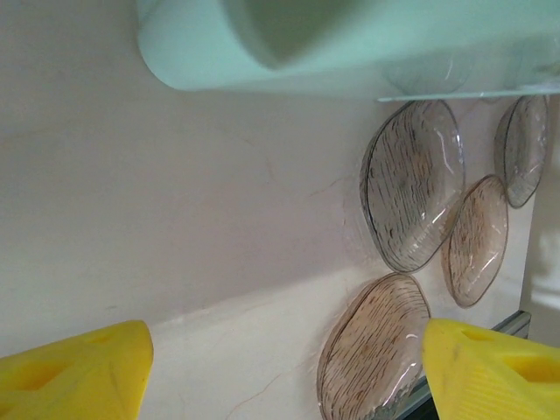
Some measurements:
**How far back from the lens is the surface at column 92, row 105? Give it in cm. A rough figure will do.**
15 centimeters

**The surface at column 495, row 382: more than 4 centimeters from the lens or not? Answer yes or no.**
yes

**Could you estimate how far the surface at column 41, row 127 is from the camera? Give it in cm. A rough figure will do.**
14 centimeters

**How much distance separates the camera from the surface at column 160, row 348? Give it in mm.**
189 millimeters

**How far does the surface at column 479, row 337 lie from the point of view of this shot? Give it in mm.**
79 millimeters

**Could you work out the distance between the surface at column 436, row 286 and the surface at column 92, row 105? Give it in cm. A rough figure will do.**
36 centimeters

